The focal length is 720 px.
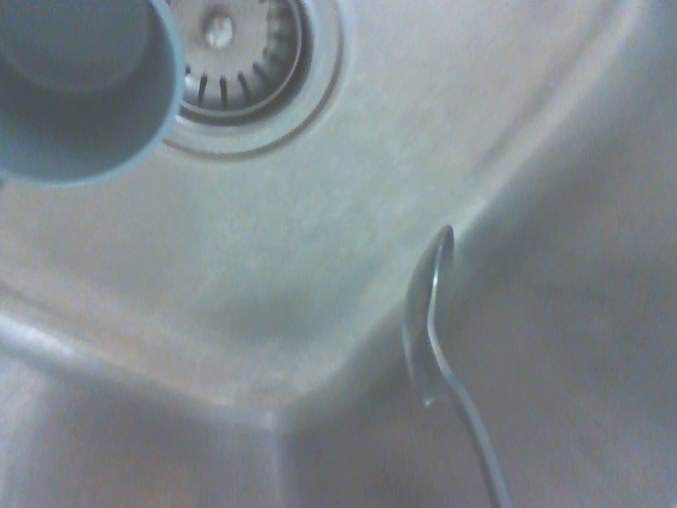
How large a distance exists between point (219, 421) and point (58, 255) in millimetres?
126

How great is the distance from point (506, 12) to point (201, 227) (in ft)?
0.608

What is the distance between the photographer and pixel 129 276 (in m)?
0.389

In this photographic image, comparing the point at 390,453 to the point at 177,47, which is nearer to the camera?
the point at 177,47

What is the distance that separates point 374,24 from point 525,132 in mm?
97

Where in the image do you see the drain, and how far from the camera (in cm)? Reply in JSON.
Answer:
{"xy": [220, 30], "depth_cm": 34.2}

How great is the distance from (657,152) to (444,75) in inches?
4.10

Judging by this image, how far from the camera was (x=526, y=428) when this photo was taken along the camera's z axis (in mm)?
320

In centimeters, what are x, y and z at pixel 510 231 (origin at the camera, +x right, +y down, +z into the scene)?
(8.9, -1.2, 37.9)

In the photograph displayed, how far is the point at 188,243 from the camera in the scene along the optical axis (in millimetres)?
384

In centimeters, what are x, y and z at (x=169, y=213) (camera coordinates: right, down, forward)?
(-8.7, -2.1, 37.4)

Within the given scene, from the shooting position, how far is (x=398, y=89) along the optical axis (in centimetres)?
35.4

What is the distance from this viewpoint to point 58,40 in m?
0.317

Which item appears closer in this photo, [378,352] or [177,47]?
[177,47]

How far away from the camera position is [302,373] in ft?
1.418

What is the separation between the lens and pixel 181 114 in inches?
13.97

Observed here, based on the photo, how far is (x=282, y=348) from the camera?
42.6 cm

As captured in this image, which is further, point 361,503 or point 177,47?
point 361,503
